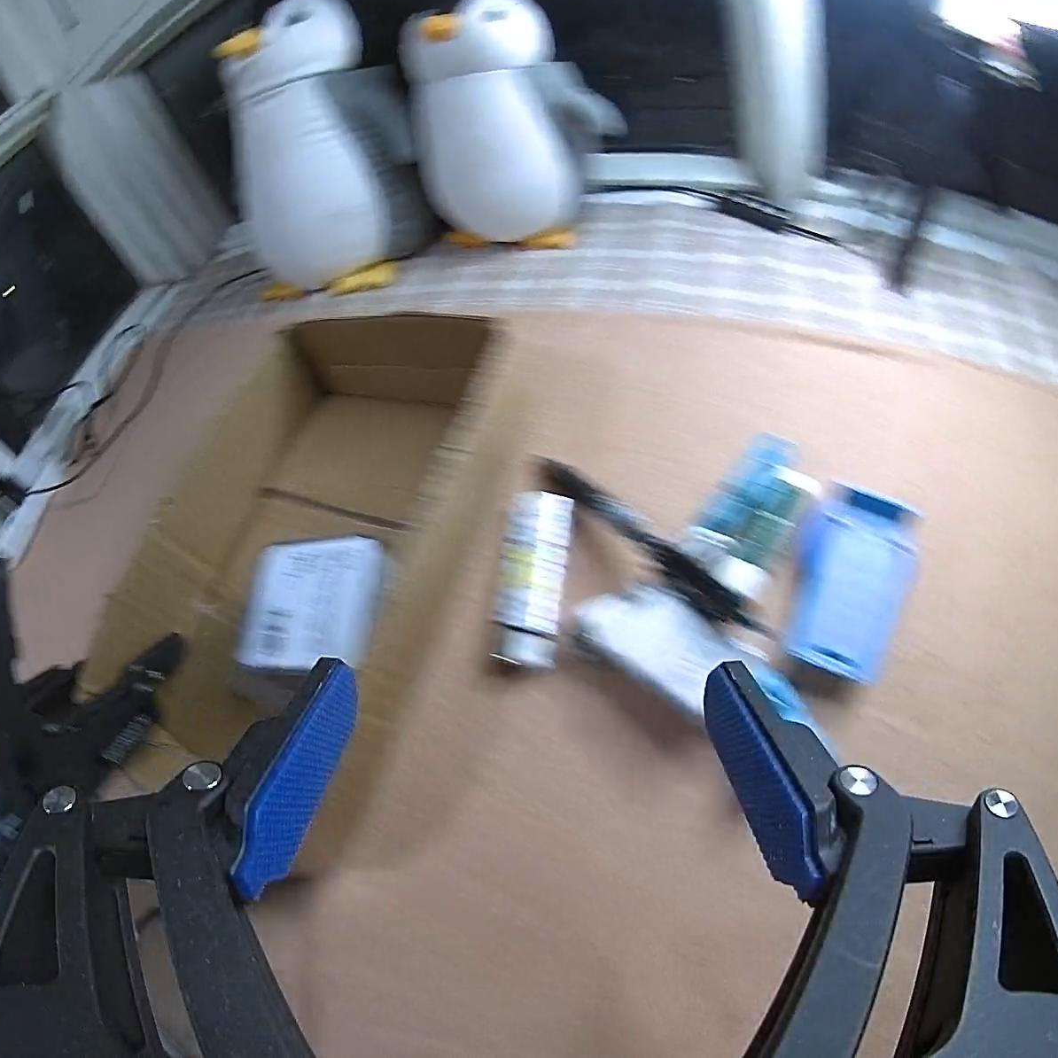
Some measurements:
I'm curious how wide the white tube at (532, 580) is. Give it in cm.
2.9 centimetres.

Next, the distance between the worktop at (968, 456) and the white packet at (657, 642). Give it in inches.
7.9 inches.

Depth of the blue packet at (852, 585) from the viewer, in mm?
192 millimetres.

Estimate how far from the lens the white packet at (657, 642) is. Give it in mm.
199 millimetres.

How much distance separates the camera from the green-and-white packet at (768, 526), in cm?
22.0 centimetres.

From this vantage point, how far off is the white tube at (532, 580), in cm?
24.0 centimetres.

